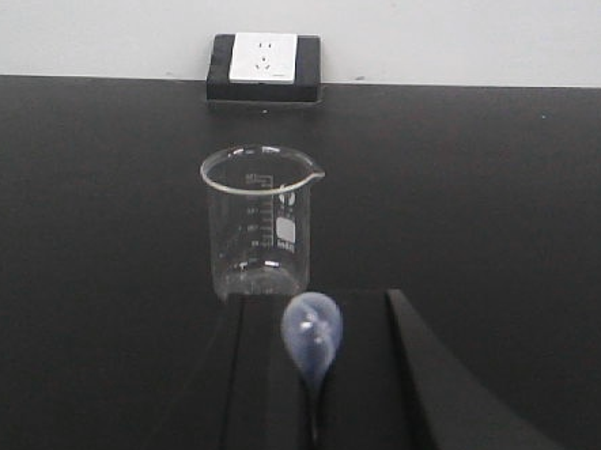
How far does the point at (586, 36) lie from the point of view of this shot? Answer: ~874 mm.
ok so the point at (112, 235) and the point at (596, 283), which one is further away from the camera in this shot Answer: The point at (112, 235).
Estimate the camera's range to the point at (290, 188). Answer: ~418 mm.
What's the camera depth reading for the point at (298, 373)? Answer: ~99 mm.
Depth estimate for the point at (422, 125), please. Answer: ~784 mm.
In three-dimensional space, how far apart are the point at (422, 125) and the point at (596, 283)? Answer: ~341 mm.
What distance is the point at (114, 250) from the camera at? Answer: ~547 mm.
